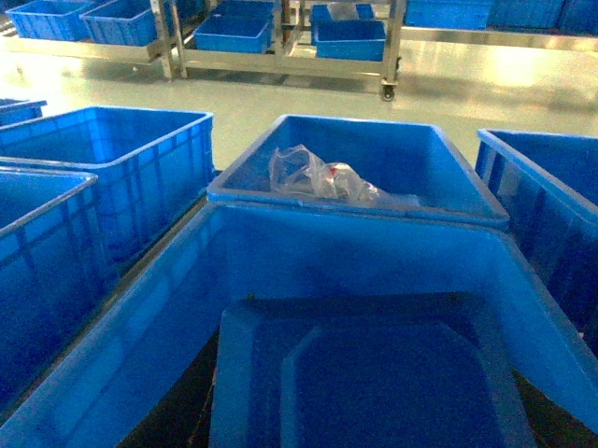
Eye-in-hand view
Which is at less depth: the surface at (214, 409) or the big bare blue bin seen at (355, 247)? The surface at (214, 409)
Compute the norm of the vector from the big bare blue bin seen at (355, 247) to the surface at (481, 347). 14.4 in
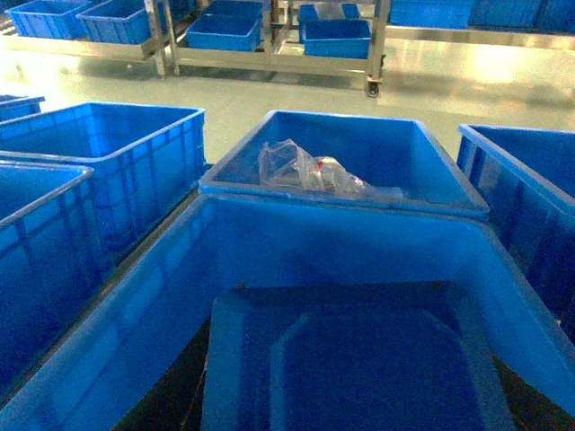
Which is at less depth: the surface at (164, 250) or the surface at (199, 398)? The surface at (199, 398)
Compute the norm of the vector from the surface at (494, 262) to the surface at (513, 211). 10.5 in
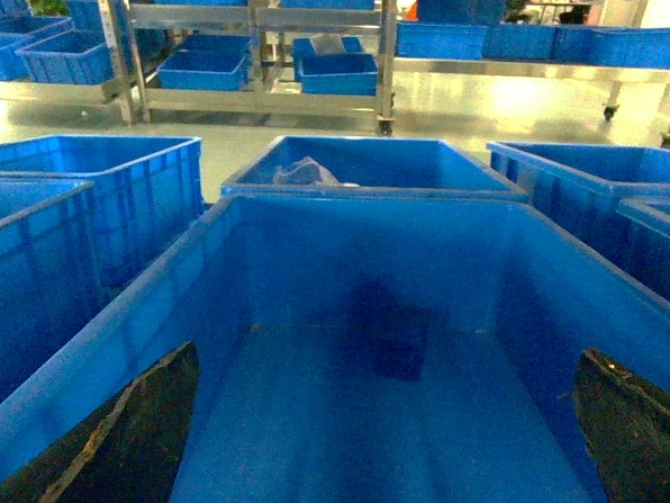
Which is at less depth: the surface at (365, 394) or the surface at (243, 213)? The surface at (365, 394)
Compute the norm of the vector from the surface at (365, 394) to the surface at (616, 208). 13.6 in
